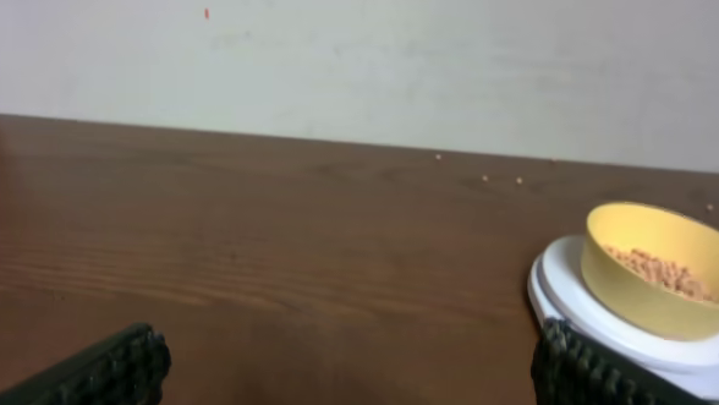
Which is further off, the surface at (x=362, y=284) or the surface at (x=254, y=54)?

surface at (x=254, y=54)

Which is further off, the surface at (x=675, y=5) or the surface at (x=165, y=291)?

surface at (x=675, y=5)

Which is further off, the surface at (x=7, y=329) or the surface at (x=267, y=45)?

surface at (x=267, y=45)

